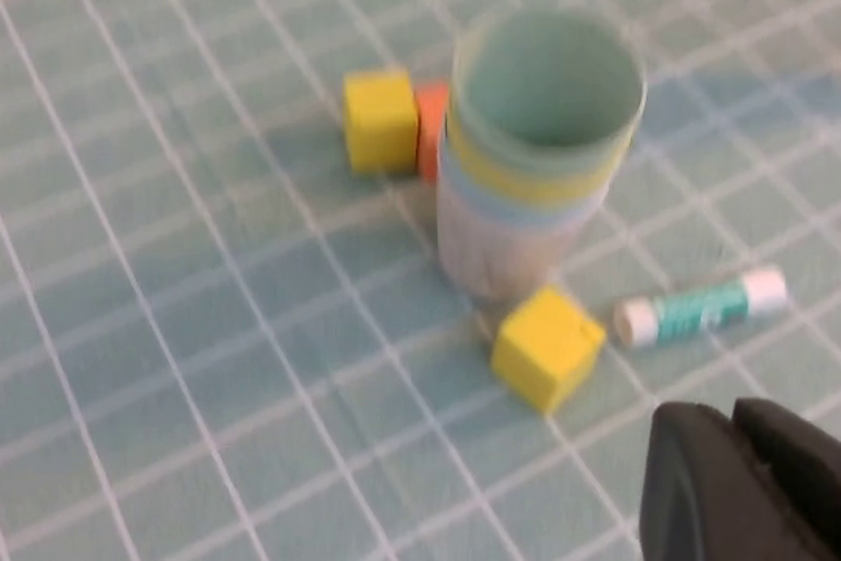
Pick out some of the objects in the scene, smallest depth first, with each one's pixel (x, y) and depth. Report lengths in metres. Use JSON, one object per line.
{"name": "yellow cube", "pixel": [548, 346], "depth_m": 0.416}
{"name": "white cup", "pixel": [492, 257], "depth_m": 0.424}
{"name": "teal and white marker", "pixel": [640, 323], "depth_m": 0.446}
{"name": "yellow cube", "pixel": [380, 109], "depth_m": 0.487}
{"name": "red block", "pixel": [432, 98], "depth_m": 0.488}

